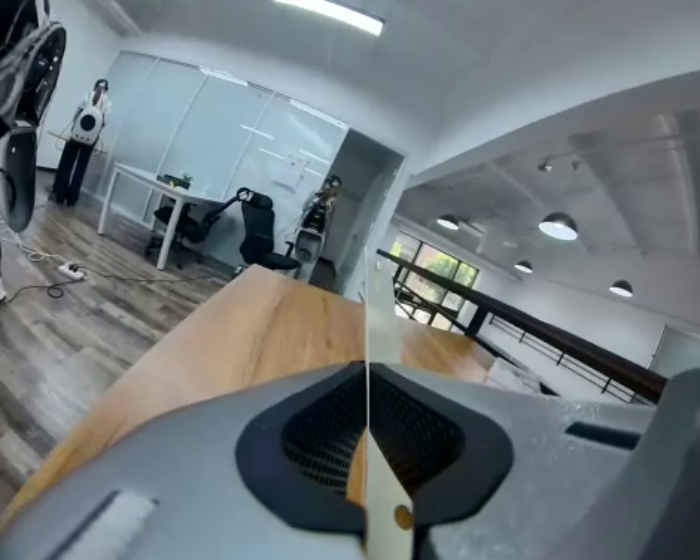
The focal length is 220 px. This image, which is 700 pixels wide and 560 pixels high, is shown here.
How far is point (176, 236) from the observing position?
7.445ft

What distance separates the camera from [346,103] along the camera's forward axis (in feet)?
8.174

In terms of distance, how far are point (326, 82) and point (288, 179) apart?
1487mm

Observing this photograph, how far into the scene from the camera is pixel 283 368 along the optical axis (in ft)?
1.184

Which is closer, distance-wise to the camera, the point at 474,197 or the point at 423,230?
the point at 474,197

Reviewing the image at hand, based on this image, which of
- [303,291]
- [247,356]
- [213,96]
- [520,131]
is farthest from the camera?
[213,96]

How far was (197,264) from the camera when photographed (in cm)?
241.5

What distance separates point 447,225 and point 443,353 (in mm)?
4863

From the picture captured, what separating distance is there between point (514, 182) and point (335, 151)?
12.167 ft

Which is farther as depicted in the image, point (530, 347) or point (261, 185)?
point (530, 347)

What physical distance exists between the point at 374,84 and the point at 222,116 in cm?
214.5

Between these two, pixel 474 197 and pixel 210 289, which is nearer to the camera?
pixel 210 289

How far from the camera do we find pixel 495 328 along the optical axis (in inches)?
279.11

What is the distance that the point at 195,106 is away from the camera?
220.1 centimetres

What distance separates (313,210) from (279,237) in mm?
643

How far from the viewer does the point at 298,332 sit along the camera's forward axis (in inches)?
19.36

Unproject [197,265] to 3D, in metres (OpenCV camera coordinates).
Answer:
(-1.788, -0.130, 2.375)

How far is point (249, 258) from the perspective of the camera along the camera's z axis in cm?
227.5

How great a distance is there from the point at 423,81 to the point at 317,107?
162.0 cm

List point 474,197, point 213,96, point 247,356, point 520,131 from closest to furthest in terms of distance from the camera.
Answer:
point 247,356 < point 520,131 < point 213,96 < point 474,197

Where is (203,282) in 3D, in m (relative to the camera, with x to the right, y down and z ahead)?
(-1.492, 0.050, 2.093)

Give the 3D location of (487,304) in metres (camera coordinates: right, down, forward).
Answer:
(0.745, 0.148, 1.096)

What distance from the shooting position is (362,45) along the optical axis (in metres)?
2.138
